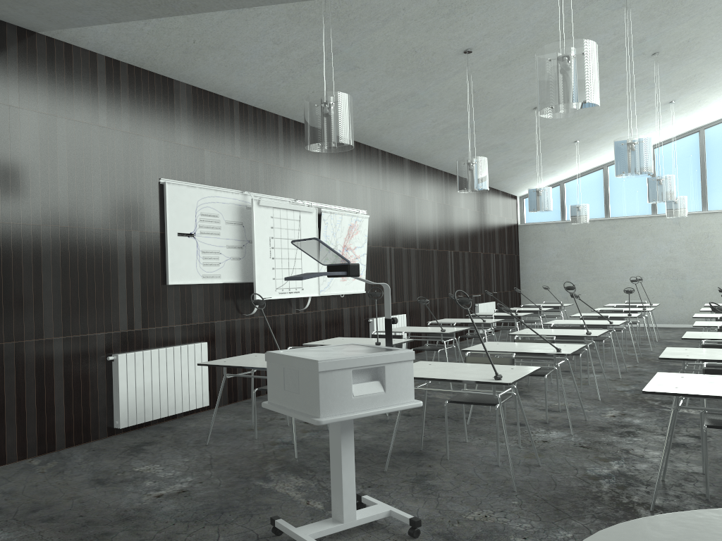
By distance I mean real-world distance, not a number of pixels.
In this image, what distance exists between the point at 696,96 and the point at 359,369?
11.2m

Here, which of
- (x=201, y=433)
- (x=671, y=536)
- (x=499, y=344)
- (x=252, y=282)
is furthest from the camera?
(x=252, y=282)

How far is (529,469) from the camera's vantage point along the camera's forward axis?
4124 millimetres

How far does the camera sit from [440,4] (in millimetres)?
6115

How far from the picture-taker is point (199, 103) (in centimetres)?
634

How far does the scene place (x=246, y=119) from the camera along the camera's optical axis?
694cm

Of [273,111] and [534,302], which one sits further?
[534,302]

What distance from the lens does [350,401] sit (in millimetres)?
2864

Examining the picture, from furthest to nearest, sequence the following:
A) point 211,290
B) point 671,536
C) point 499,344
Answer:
point 211,290
point 499,344
point 671,536

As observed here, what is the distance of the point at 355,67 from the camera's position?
6.85m

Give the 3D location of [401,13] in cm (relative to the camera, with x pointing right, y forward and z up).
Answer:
(39, 607, 250)

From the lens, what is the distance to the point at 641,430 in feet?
16.5

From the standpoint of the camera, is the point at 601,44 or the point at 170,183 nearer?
the point at 170,183

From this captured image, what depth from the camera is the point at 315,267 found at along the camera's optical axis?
7550 millimetres

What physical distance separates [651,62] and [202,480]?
28.2 feet

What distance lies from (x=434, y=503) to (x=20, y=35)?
450cm

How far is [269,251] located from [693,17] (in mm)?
6224

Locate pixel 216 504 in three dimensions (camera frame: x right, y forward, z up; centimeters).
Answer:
(-84, 364, -136)

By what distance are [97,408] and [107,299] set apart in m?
0.91

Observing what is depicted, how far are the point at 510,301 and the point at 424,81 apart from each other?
833 centimetres

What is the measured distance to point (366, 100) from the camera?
775 cm

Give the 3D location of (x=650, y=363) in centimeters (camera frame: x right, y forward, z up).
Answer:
(397, 859, -128)

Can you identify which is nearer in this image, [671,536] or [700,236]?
[671,536]
